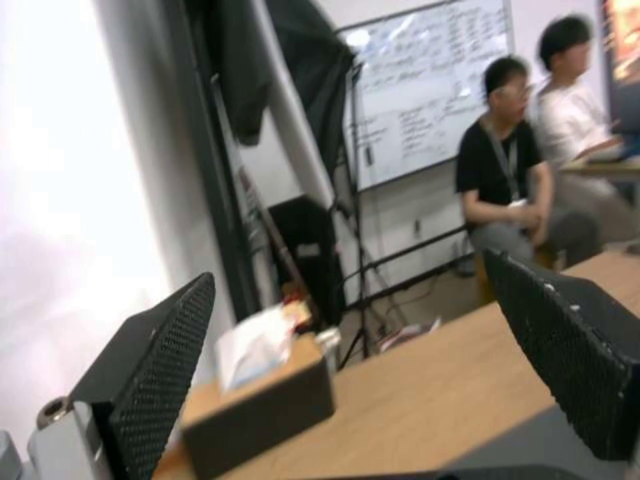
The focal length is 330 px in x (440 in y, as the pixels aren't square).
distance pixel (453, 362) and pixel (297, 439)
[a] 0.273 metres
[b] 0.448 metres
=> a
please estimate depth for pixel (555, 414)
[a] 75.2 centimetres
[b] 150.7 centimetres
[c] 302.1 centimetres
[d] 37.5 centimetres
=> d
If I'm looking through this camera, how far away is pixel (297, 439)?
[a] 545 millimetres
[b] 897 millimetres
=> a
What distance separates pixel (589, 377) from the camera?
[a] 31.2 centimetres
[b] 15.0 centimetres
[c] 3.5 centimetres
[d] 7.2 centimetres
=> d
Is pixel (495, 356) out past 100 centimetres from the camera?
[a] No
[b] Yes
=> a
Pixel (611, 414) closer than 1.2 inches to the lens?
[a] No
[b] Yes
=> a
